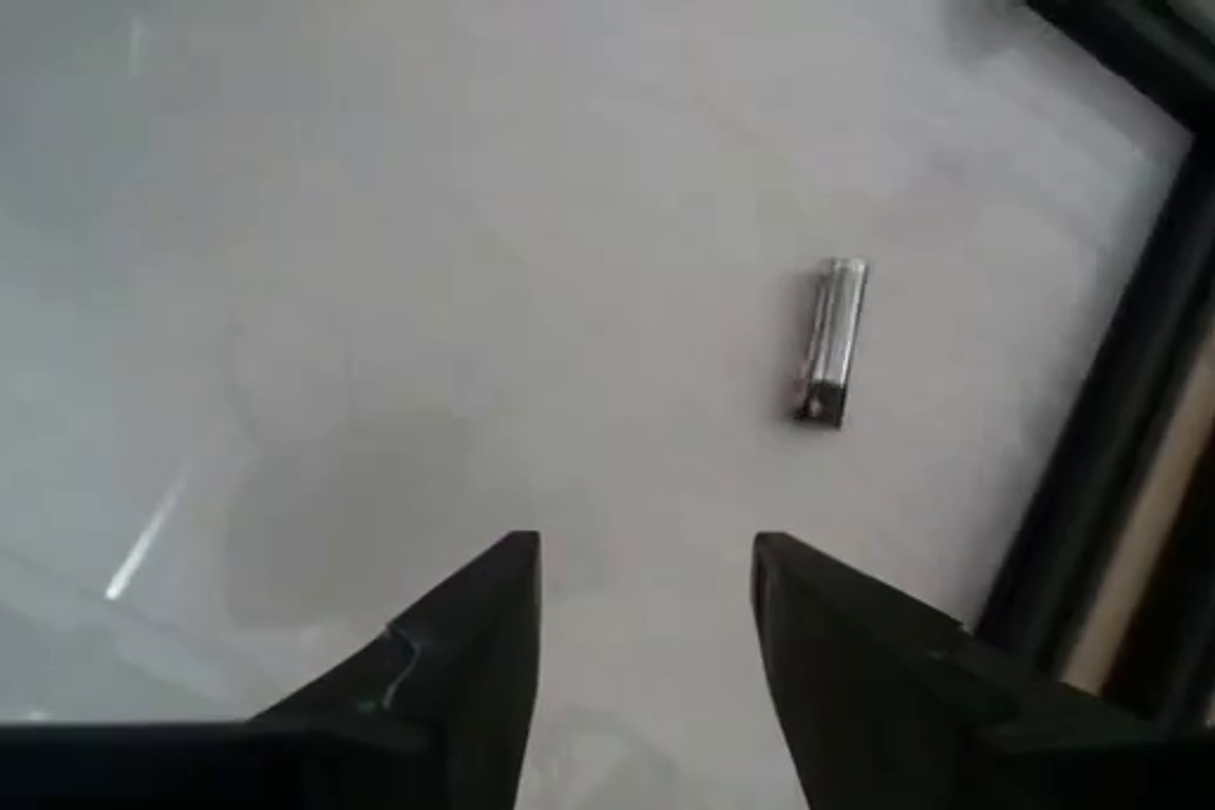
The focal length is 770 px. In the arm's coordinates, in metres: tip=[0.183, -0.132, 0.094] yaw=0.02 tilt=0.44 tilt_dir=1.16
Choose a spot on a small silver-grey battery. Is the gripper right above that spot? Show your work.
Small silver-grey battery: pixel (841, 273)
Spot straight below the gripper: (537, 508)
Error right in the picture: about 0.093 m
Error up in the picture: about 0.070 m
Picture right, in the arm's axes = (cos(yaw), sin(yaw)) = (cos(0.02), sin(0.02)) = (1.000, 0.020)
Picture up, in the arm's axes = (-sin(yaw), cos(yaw)) = (-0.020, 1.000)
Move = error right * picture right + error up * picture up = 0.093 * (1.000, 0.020) + 0.070 * (-0.020, 1.000) = (0.092, 0.072) m
Goal = tip + move = (0.183, -0.132) + (0.092, 0.072) = (0.275, -0.060) m
Distance to move = sqrt(0.092^2 + 0.072^2) = 0.117 m
Lined up (within 0.02 m)? 0.117 >= 0.02, so no
